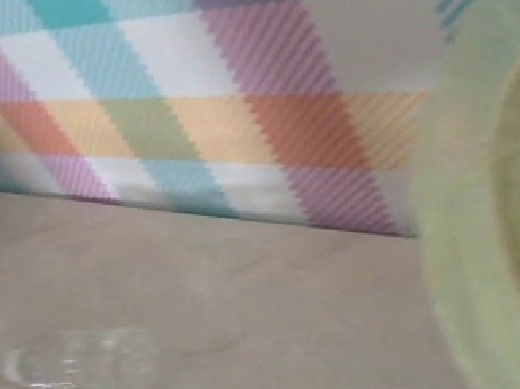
remaining TCP advance to the large round cream-yellow plastic bin located at (474, 211): 99 mm.
L/R of the large round cream-yellow plastic bin located at (474, 211) w.r.t. gripper: Right.
